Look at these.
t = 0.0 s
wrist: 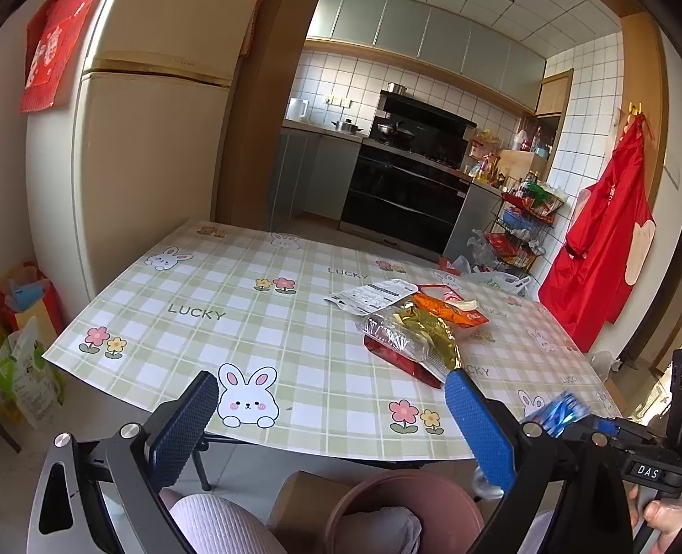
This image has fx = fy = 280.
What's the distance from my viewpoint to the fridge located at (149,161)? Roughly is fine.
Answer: 0.47 metres
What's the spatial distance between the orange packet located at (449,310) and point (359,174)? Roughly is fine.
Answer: 1.86 metres
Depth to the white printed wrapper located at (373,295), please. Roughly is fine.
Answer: 0.52 metres
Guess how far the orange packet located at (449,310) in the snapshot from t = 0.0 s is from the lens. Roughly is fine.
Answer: 0.47 metres
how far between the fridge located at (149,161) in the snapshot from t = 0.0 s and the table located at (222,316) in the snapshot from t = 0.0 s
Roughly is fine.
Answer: 0.40 metres
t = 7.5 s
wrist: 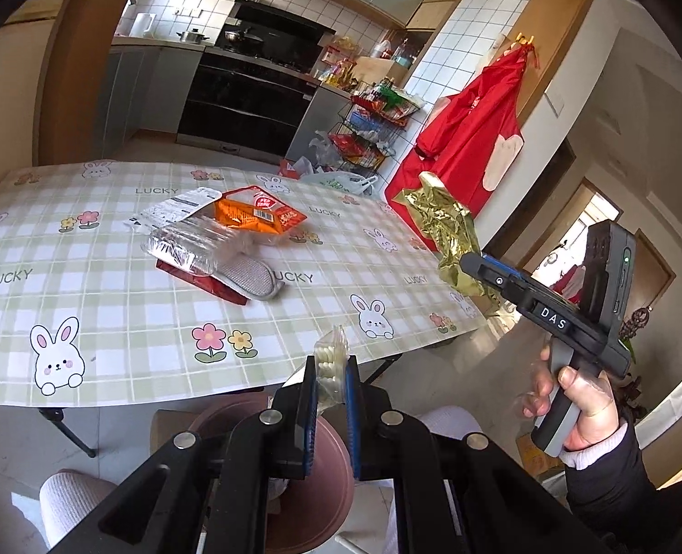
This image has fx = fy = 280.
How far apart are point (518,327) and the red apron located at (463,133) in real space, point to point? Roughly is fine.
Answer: 2.22 metres
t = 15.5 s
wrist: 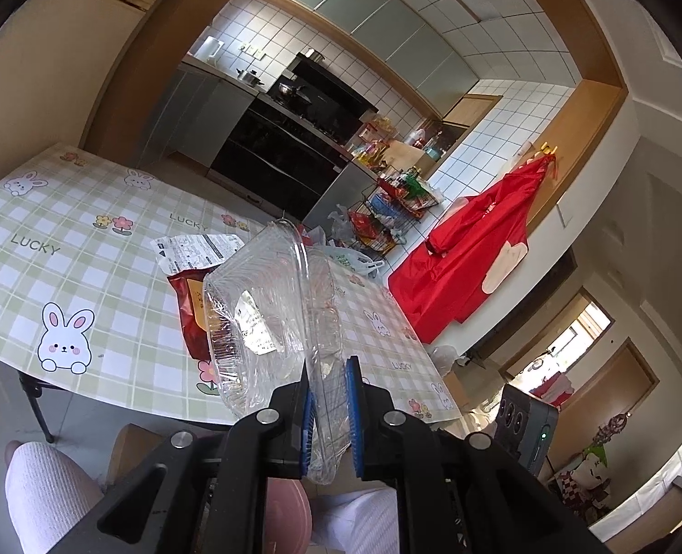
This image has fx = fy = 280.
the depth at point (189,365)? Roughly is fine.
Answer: 0.30 metres
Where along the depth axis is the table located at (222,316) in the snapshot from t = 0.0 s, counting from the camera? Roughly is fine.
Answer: 0.40 metres
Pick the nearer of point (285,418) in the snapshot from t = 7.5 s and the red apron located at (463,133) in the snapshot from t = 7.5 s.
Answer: Point (285,418) in the snapshot from t = 7.5 s
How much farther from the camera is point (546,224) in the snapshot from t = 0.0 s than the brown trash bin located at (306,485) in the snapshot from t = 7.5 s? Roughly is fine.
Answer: 1.01 metres
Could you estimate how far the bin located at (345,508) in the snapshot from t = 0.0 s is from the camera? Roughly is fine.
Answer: 0.28 metres
